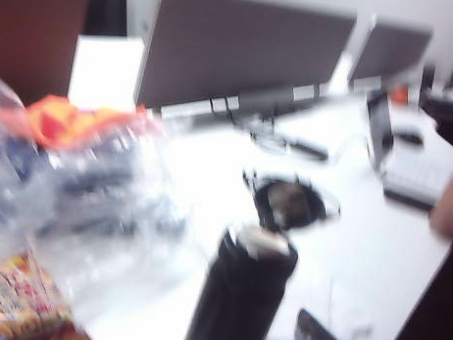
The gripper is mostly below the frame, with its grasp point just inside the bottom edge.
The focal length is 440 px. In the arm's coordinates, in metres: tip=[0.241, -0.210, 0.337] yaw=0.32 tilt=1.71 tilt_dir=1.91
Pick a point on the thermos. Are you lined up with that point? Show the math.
Thermos: at (231, 314)
Where the gripper would land if it went straight down: below the picture
Error right in the picture ~ 0.090 m
Error up in the picture ~ 0.202 m
Picture right, in the arm's axes = (cos(yaw), sin(yaw)) = (cos(0.32), sin(0.32)) = (0.949, 0.315)
Picture up, in the arm's axes = (-sin(yaw), cos(yaw)) = (-0.315, 0.949)
Move = error right * picture right + error up * picture up = 0.090 * (0.949, 0.315) + 0.202 * (-0.315, 0.949) = (0.022, 0.220) m
Goal = tip + move = (0.241, -0.210) + (0.022, 0.220) = (0.263, 0.010) m
Distance to move = sqrt(0.022**2 + 0.220**2) = 0.221 m
Lined up (within 0.02 m)? 0.221 >= 0.02, so no
